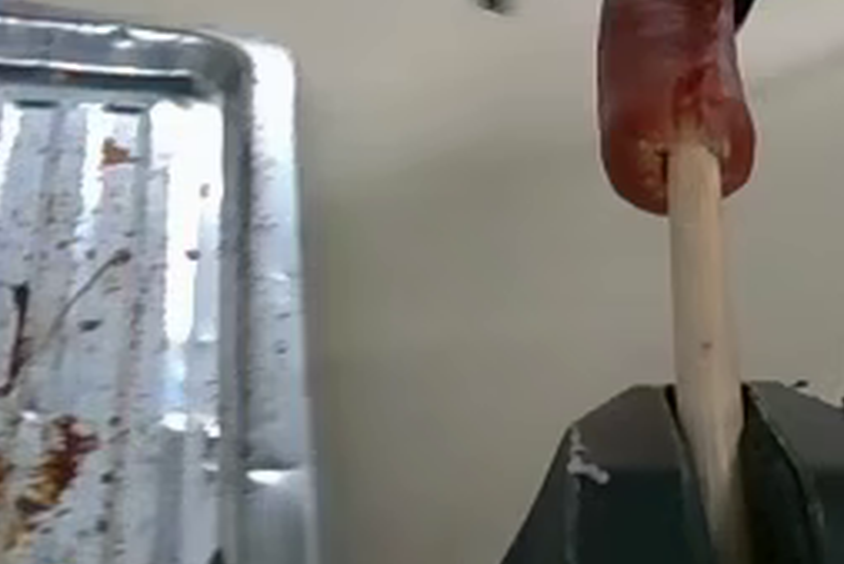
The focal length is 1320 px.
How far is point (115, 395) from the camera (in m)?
0.166
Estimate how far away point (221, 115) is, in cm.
21.2
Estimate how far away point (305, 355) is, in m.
0.171
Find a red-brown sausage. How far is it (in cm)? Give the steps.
Pixel: (665, 35)
Endpoints: (600, 18), (733, 7)
Span in the image = sqrt((733 - 600)^2 + (18 - 7)^2) = 133 px
Physical span ≈ 1.5 cm
Distance from the camera = focal length * physical span / span in the image = 1320 * 1.5 / 133 = 14.9 cm
